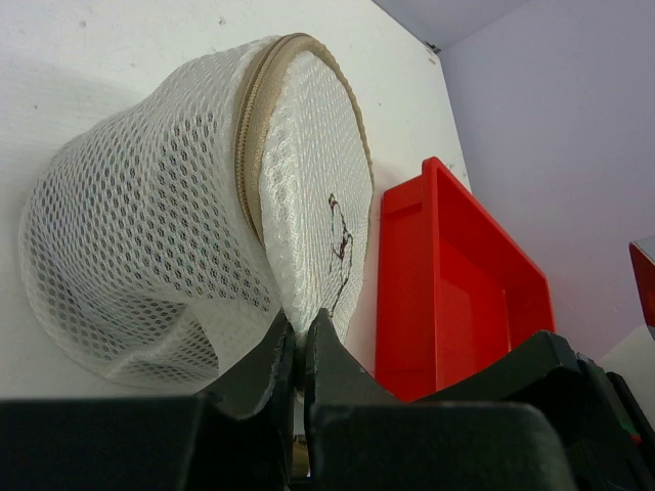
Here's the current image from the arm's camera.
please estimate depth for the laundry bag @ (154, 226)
approximately 14.3 centimetres
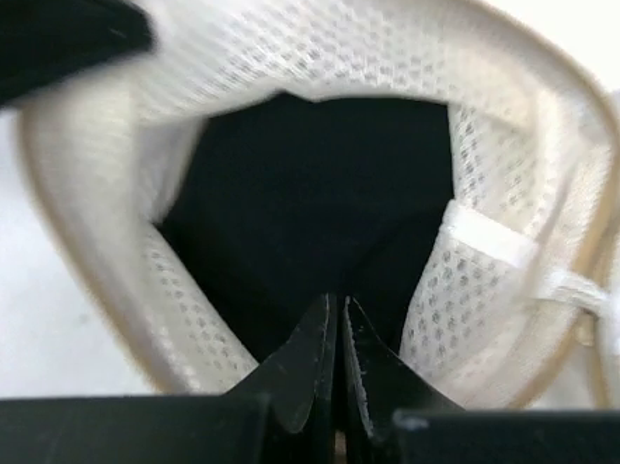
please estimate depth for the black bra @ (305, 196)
approximately 20.6 centimetres
